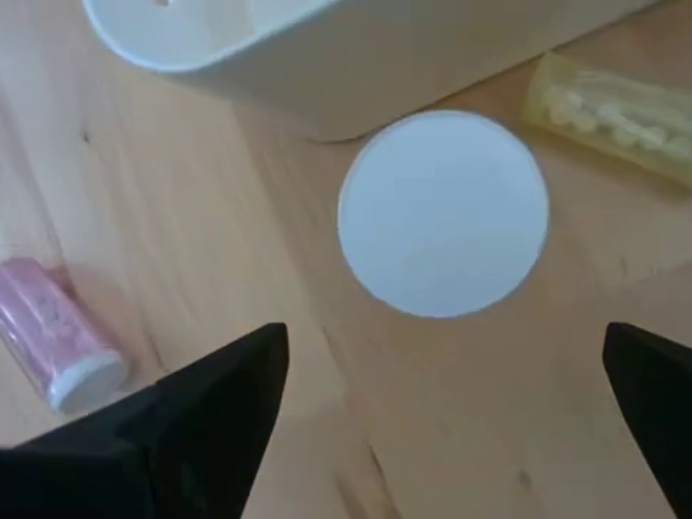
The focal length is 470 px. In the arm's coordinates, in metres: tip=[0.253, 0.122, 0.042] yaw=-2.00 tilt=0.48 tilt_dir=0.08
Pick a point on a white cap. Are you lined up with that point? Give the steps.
White cap: at (443, 211)
Spot straight below the gripper: (477, 322)
Offset right in the image ≈ -0.001 m
Offset up in the image ≈ 0.028 m
Image right, in the arm's axes = (cos(yaw), sin(yaw)) = (cos(-2.00), sin(-2.00)) = (-0.416, -0.909)
Image up, in the arm's axes = (-sin(yaw), cos(yaw)) = (0.909, -0.416)
Move = offset right × image right + offset up × image up = -0.001 × (-0.416, -0.909) + 0.028 × (0.909, -0.416) = (0.026, -0.011) m
Target = tip + move = (0.253, 0.122) + (0.026, -0.011) = (0.279, 0.111) m
Distance to move = √(0.026² + (-0.011)²) = 0.028 m
Lined up (within 0.02 m)? 0.028 ≥ 0.02, so no
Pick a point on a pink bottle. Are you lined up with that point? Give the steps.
Pink bottle: at (49, 332)
Spot straight below the gripper: (477, 322)
Offset right in the image ≈ -0.157 m
Offset up in the image ≈ -0.006 m
Image right, in the arm's axes = (cos(yaw), sin(yaw)) = (cos(-2.00), sin(-2.00)) = (-0.416, -0.909)
Image up, in the arm's axes = (-sin(yaw), cos(yaw)) = (0.909, -0.416)
Move = offset right × image right + offset up × image up = -0.157 × (-0.416, -0.909) + (-0.006) × (0.909, -0.416) = (0.060, 0.145) m
Target = tip + move = (0.253, 0.122) + (0.060, 0.145) = (0.313, 0.267) m
Distance to move = √(0.060² + 0.145²) = 0.157 m
Lined up (within 0.02 m)? 0.157 ≥ 0.02, so no
